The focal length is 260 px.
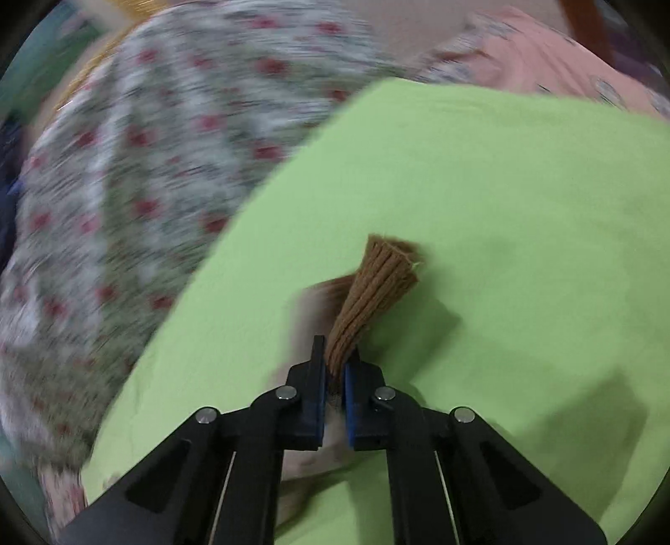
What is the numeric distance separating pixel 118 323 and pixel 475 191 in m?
0.462

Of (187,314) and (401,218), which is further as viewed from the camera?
(187,314)

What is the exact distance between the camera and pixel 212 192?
32.2 cm

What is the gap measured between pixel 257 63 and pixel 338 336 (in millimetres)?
416

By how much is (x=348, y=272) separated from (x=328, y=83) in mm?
342

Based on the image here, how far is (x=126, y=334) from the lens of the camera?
295 millimetres

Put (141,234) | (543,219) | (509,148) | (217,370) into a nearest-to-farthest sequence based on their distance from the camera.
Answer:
1. (543,219)
2. (509,148)
3. (217,370)
4. (141,234)

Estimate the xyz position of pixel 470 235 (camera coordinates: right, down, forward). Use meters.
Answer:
(0.082, -0.022, 0.141)

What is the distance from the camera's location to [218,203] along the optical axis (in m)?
0.330

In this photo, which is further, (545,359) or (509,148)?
(509,148)

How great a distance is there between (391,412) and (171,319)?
1.157 ft

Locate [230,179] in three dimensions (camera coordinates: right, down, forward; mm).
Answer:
(-146, -131, 328)

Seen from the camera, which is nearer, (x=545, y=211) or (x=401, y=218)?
(x=545, y=211)

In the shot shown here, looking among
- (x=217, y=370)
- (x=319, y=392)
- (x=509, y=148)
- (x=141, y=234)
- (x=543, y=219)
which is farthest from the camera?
(x=141, y=234)

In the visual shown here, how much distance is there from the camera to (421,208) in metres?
0.173

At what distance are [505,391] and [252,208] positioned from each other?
330 millimetres

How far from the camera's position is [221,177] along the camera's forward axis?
0.322m

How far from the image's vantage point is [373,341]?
0.144 m

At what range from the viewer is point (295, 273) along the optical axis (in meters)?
0.213

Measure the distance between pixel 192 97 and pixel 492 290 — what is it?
42.2 centimetres

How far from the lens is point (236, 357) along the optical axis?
0.205 meters

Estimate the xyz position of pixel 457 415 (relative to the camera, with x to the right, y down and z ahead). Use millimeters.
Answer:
(39, 45, 67)

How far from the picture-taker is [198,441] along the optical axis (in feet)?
0.177
